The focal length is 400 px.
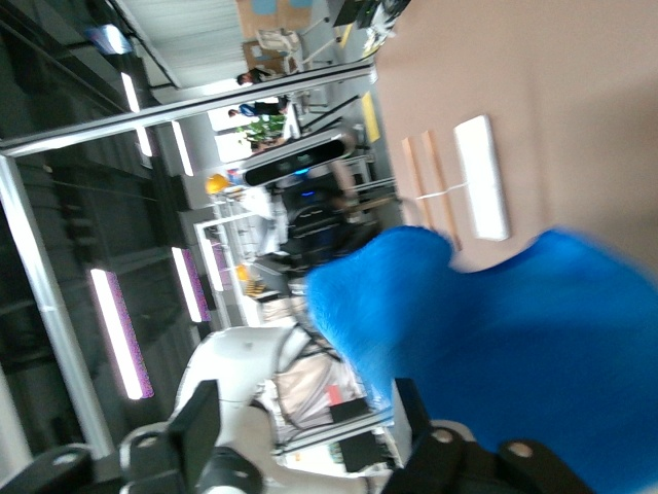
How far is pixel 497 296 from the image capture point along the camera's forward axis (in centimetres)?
24.6

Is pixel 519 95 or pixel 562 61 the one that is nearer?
pixel 562 61

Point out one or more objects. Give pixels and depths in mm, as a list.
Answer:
- towel [514, 320]: 230 mm

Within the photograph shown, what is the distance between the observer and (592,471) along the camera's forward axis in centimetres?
17.6

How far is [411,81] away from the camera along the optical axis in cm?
101.1

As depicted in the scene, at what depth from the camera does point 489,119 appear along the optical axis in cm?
72.6

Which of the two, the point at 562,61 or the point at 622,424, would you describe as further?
the point at 562,61

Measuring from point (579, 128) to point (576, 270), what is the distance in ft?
1.208

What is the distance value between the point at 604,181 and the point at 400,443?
1.738ft

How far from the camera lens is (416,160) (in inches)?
43.48

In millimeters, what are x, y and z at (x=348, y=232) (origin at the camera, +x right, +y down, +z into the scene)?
(15, -15, 359)

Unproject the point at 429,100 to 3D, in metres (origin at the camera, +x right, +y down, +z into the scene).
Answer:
(0.232, -0.352, 0.941)

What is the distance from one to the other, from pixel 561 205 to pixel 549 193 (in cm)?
3.0

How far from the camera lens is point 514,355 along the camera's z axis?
214 mm

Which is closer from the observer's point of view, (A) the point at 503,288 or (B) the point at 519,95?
(A) the point at 503,288

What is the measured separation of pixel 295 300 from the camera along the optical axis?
36.7 cm

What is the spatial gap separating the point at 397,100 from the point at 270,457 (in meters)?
0.980

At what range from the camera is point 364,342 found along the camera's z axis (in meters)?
0.223
